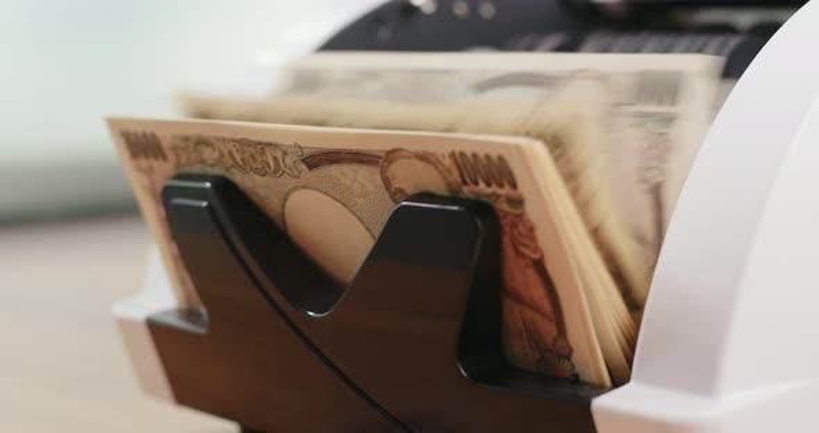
the stack of banknotes at (x=479, y=145) camera depth = 471 mm
camera depth of the spot at (x=528, y=204) = 474 mm
distance from camera to the spot at (x=306, y=240) = 552 mm
the spot at (x=239, y=176) range from camera = 557 mm
distance the stack of banknotes at (x=479, y=145) to the spot at (x=306, y=240) = 100 mm
the spot at (x=593, y=236) camera depth = 494 mm
